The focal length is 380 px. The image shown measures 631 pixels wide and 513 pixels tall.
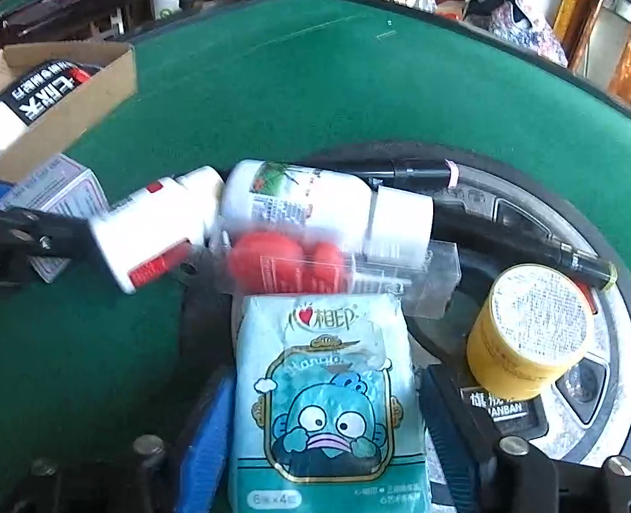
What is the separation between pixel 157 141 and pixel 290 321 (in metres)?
0.166

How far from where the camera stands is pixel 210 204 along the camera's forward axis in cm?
14.0

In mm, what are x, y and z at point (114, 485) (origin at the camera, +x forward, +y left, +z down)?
(58, 40, 44)

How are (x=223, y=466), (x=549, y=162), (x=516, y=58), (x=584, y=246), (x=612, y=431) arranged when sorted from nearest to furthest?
(x=223, y=466) < (x=612, y=431) < (x=584, y=246) < (x=549, y=162) < (x=516, y=58)

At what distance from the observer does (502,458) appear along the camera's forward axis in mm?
65

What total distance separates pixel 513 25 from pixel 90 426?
1808mm

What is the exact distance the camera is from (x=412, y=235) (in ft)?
0.435

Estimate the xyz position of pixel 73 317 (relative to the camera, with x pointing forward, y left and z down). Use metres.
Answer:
(0.138, 0.103, 0.025)

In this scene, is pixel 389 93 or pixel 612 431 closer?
pixel 612 431

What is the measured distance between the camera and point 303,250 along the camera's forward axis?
13.7 cm

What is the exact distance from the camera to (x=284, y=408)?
98mm

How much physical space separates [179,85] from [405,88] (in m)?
0.179

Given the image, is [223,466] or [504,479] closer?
[504,479]

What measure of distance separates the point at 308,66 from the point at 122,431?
0.294 meters

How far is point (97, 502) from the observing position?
5.6 cm

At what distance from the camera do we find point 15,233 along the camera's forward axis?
104mm

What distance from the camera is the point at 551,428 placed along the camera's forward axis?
11.4 cm

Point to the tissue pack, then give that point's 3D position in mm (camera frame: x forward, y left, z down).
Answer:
(330, 410), at (97, -4, 41)
